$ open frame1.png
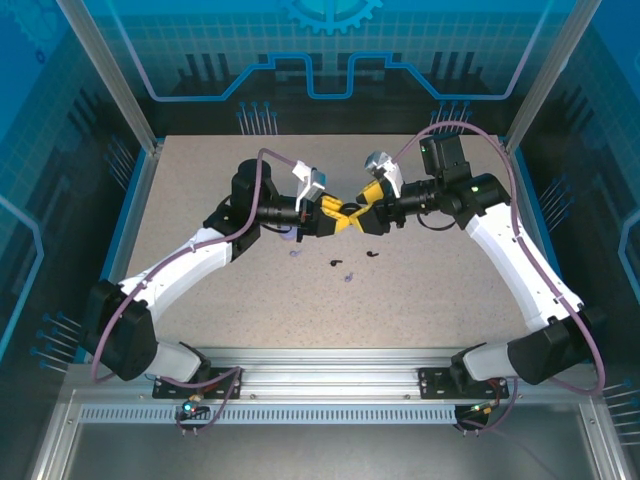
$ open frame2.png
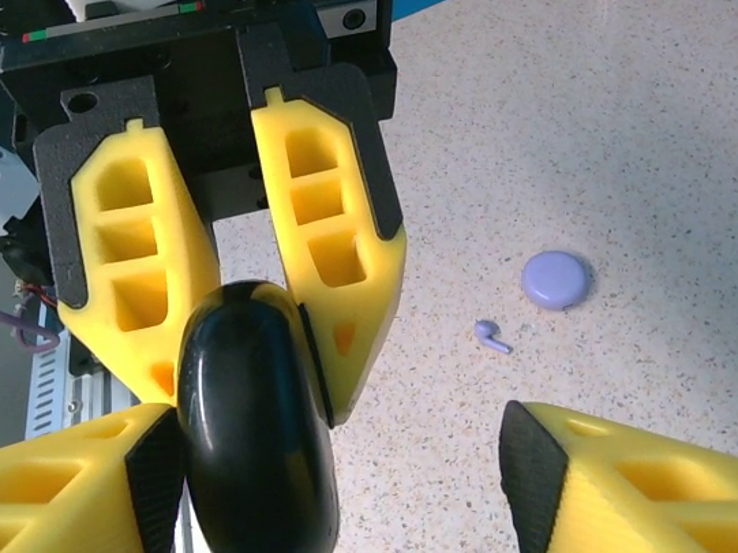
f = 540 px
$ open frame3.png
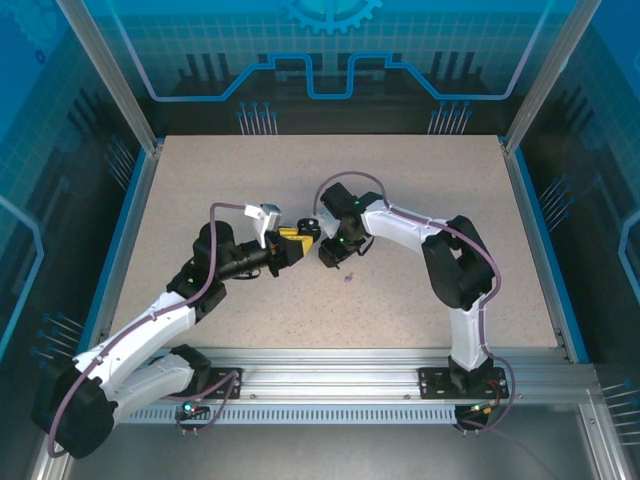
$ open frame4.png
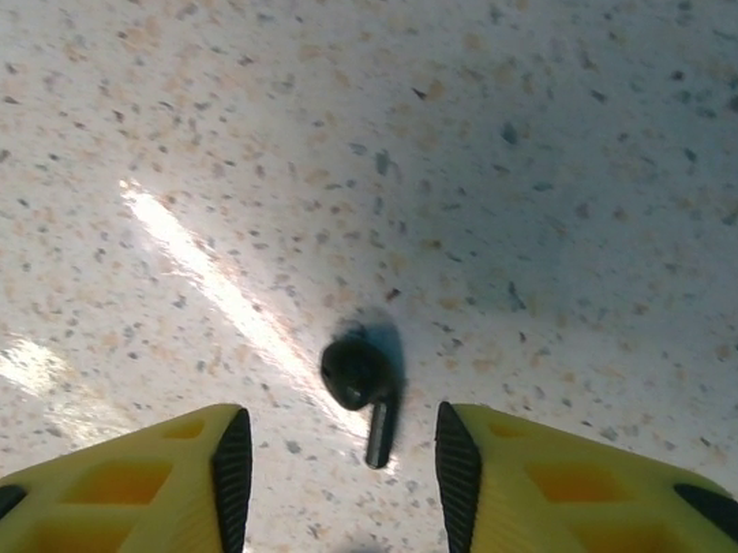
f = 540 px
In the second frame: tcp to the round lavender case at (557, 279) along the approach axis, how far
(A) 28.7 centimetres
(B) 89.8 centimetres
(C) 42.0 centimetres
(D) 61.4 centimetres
A
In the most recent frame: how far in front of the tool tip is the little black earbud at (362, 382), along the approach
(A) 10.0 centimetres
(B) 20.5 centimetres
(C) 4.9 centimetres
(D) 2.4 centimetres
D
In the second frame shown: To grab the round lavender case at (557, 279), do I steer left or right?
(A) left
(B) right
B
